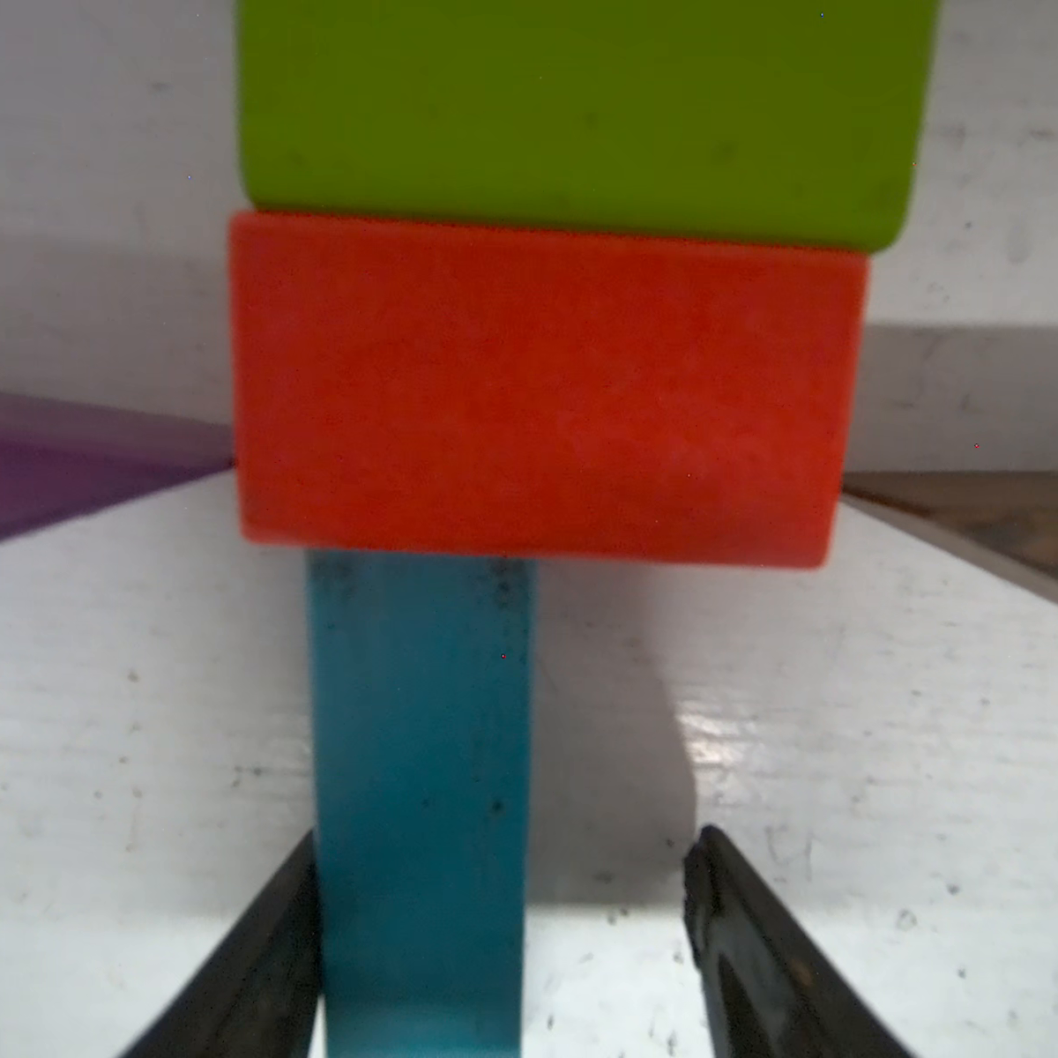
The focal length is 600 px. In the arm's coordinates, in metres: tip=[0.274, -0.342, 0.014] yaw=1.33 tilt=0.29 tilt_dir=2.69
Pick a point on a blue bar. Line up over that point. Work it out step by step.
Blue bar: pixel (417, 750)
Going straight down, the gripper lands at: (510, 853)
Offset right in the image ~ -0.013 m
Offset up in the image ~ 0.025 m
Image right, in the arm's axes = (cos(yaw), sin(yaw)) = (cos(1.33), sin(1.33)) = (0.238, 0.971)
Image up, in the arm's axes = (-sin(yaw), cos(yaw)) = (-0.971, 0.238)
Move = offset right * image right + offset up * image up = -0.013 * (0.238, 0.971) + 0.025 * (-0.971, 0.238) = (-0.027, -0.007) m
New position = tip + move = (0.274, -0.342) + (-0.027, -0.007) = (0.247, -0.349) m
Length of the move = sqrt((-0.027)**2 + (-0.007)**2) = 0.028 m
Lined up to begin with (within 0.02 m)? 0.028 >= 0.02, so no
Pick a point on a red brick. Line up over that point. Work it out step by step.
Red brick: pixel (538, 393)
Going straight down, the gripper lands at: (510, 853)
Offset right in the image ~ 0.001 m
Offset up in the image ~ 0.067 m
Image right, in the arm's axes = (cos(yaw), sin(yaw)) = (cos(1.33), sin(1.33)) = (0.238, 0.971)
Image up, in the arm's axes = (-sin(yaw), cos(yaw)) = (-0.971, 0.238)
Move = offset right * image right + offset up * image up = 0.001 * (0.238, 0.971) + 0.067 * (-0.971, 0.238) = (-0.065, 0.017) m
New position = tip + move = (0.274, -0.342) + (-0.065, 0.017) = (0.209, -0.325) m
Length of the move = sqrt((-0.065)**2 + 0.017**2) = 0.067 m
Lined up to begin with (within 0.02 m)? 0.067 >= 0.02, so no
